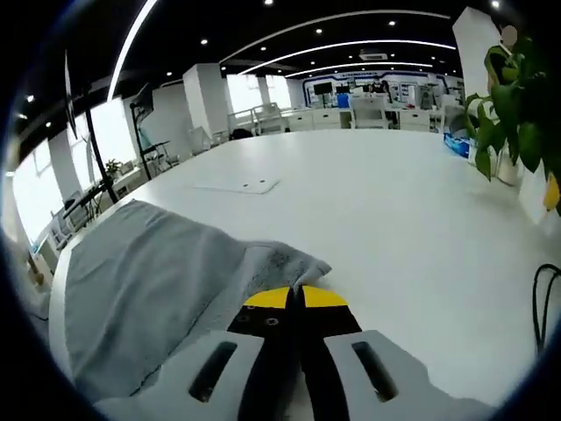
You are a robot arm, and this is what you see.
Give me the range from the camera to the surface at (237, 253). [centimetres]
about 18.7 cm

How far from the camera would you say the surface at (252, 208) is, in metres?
about 0.277 m

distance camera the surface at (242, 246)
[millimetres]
about 195 mm

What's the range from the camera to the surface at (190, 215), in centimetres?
about 29.6 cm

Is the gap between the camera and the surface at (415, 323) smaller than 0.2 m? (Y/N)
Y

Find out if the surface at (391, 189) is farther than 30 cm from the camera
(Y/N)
N

